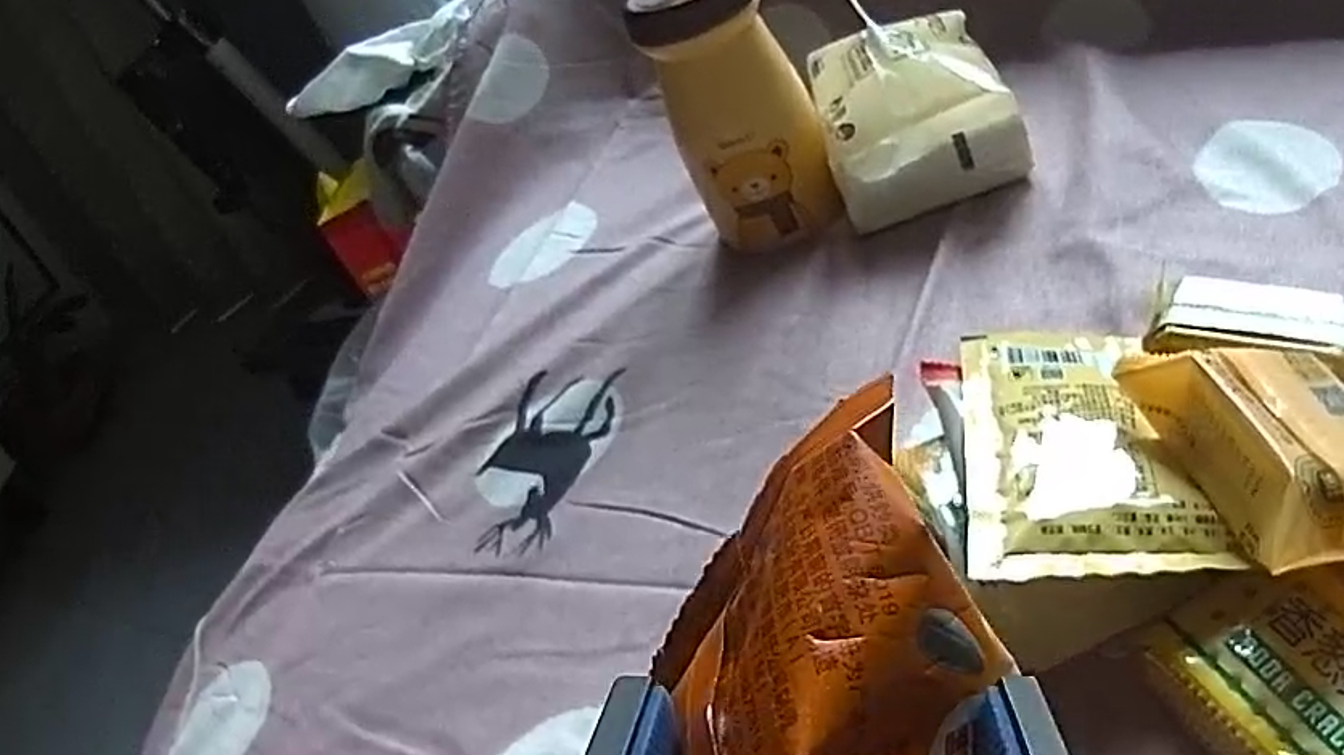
Query: With the camera as the reference point, is the orange bag located at (848,736) farther or closer than the tissue pack?
Result: closer
Query: With the gripper camera view in mind, would the tissue pack be wider than 20 cm? (yes/no)
Result: No.
Query: Which 3D move takes the yellow bear bottle located at (743,110) to the orange bag located at (848,736), stated as camera left/right, up/down and forward/back distances? Answer in centimetres.
Result: 3.8 to the right, 18.6 down and 32.5 back
Query: Given the orange bag located at (848,736), is the tissue pack down or up from it in the picture?
Result: up
